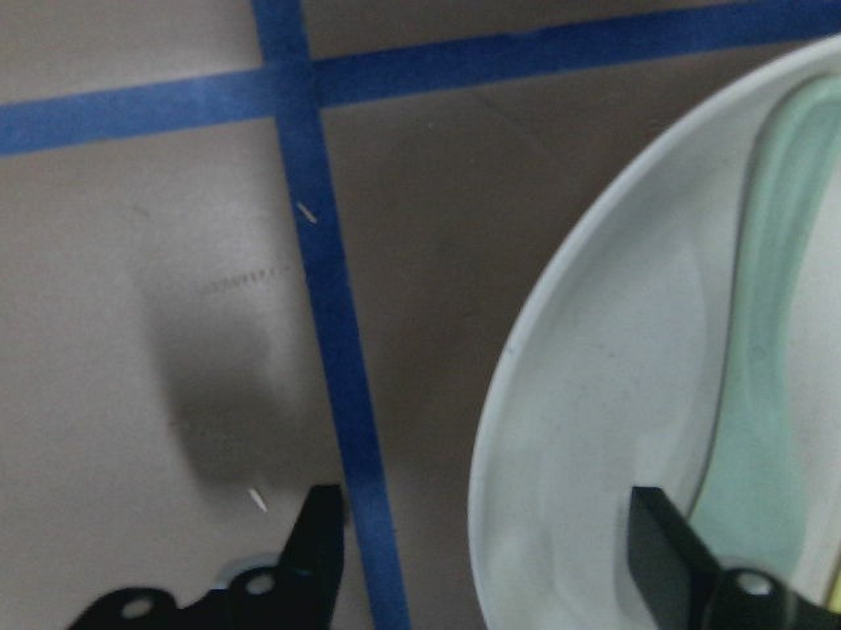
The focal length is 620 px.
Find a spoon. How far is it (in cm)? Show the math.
Position in the image: (769, 394)
Endpoints: (743, 557), (802, 87)
Size in pixels = sqrt((802 - 743)^2 + (557 - 87)^2) = 474 px
True size: about 14.2 cm
Distance = focal length * true size / size in pixels = 620 * 14.2 / 474 = 18.6 cm
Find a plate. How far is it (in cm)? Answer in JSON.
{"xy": [591, 435], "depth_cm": 17.6}
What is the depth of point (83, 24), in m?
0.132
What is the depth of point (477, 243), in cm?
15.7
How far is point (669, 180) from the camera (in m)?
0.158
